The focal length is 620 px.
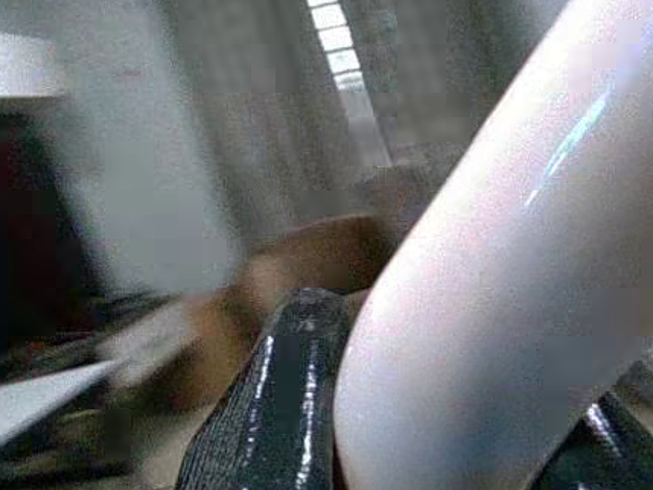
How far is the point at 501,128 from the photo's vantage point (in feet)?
0.196

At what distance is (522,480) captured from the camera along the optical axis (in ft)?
0.194

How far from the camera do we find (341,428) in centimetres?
6.3

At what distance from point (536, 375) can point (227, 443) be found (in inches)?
1.15

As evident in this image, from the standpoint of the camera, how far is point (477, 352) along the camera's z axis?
5.7 cm

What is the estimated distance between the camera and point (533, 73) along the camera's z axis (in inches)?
2.37

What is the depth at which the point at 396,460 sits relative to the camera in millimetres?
60

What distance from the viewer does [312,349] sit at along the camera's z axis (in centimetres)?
6.5

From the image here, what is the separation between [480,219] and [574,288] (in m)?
0.010

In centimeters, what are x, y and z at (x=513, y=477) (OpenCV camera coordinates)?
(1.8, 2.2, 5.9)

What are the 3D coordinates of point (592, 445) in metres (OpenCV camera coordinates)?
(0.026, 0.019, 0.059)

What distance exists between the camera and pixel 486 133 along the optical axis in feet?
0.202

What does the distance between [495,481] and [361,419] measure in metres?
0.014

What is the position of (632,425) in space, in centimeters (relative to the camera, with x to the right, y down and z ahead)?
(3.1, 1.9, 6.2)

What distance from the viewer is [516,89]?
0.061 meters

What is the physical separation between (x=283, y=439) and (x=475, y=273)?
23mm
